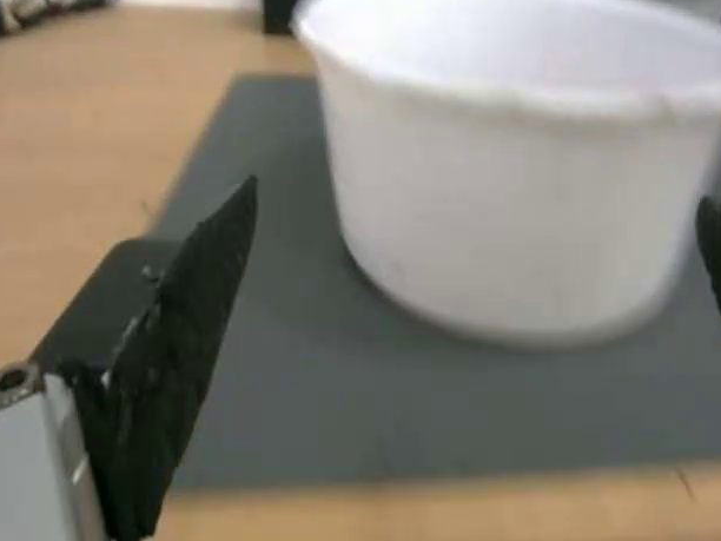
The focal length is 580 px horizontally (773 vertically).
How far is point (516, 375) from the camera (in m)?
0.244
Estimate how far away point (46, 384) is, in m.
0.075
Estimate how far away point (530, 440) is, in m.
0.218
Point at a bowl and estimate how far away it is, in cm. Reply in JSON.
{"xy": [527, 131], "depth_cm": 21.9}
